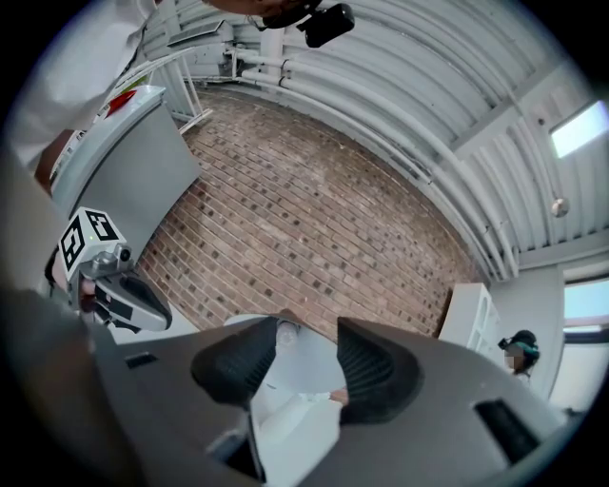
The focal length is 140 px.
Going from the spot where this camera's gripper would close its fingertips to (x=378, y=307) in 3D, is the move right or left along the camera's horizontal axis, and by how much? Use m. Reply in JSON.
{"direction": "right", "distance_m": 0.473}

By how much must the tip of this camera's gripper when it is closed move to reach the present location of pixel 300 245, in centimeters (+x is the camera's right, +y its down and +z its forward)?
(-2.0, -4.3, 70.5)

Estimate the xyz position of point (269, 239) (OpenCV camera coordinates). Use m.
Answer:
(-0.198, -0.027, 0.790)

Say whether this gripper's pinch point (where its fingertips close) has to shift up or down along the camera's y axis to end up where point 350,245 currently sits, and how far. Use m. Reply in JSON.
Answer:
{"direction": "up", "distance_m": 0.042}

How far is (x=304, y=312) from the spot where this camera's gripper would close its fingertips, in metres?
0.712

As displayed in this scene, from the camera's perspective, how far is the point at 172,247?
2.236ft

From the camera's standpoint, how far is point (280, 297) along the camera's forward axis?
0.736 metres

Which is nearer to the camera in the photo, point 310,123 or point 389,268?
point 389,268

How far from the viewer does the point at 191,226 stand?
727 mm

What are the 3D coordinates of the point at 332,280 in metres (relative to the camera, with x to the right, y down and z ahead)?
(0.159, 0.207, 0.802)

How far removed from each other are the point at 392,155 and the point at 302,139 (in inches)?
33.89

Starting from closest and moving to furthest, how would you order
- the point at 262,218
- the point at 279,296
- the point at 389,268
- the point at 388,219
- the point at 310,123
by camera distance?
the point at 279,296 → the point at 262,218 → the point at 389,268 → the point at 388,219 → the point at 310,123

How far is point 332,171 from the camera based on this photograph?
0.962 m

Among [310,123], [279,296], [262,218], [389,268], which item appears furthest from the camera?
[310,123]

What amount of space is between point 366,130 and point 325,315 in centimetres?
136.9

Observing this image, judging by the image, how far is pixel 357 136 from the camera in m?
1.091

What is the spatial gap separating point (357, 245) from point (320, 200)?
374 millimetres

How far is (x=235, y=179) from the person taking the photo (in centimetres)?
83.1

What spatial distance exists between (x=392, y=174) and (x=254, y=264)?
1322 millimetres

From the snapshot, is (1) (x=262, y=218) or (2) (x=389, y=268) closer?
(1) (x=262, y=218)

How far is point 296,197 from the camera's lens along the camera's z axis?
87.0 cm

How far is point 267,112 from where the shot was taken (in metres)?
1.024

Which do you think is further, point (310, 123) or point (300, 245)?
point (310, 123)

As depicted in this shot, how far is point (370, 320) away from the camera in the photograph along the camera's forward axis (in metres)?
0.786

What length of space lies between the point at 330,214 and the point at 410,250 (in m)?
0.681

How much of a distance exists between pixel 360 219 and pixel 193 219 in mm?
1059

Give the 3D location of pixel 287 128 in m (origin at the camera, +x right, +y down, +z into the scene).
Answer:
(-0.142, -0.960, 1.001)
